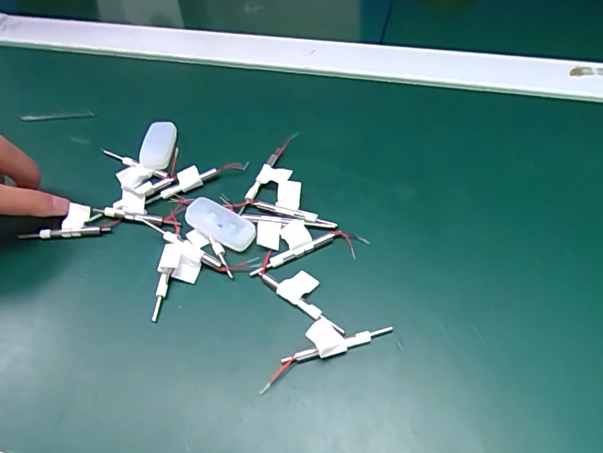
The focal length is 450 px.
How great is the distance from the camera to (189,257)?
25.5 centimetres

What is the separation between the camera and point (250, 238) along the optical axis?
10.22 inches

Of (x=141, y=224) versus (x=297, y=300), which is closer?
(x=297, y=300)

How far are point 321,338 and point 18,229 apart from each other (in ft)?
0.68

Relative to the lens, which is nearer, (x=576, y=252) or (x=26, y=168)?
(x=26, y=168)

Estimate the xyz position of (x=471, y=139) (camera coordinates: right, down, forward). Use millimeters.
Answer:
(119, -61, 316)

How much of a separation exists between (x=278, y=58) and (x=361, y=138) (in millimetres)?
160

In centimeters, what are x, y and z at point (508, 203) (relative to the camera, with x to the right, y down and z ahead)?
(15.5, -1.8, 33.8)

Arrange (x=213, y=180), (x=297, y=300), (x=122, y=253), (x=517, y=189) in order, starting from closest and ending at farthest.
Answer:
(x=297, y=300)
(x=122, y=253)
(x=213, y=180)
(x=517, y=189)

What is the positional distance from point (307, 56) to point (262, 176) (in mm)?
177

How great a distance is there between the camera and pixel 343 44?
1.218 feet

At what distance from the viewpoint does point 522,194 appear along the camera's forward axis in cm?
33.3

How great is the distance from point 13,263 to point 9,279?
0.035 ft

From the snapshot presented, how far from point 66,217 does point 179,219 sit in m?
0.08

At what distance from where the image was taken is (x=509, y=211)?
0.34 metres

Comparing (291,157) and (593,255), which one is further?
(593,255)

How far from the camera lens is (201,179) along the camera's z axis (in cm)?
29.5

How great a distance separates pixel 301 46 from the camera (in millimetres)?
388

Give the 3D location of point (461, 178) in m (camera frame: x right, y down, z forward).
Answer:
(0.114, -0.034, 0.322)

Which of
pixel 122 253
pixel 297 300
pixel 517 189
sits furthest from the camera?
pixel 517 189

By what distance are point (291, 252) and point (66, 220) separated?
0.15 m

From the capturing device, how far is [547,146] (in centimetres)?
31.5

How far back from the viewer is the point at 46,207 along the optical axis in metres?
0.28
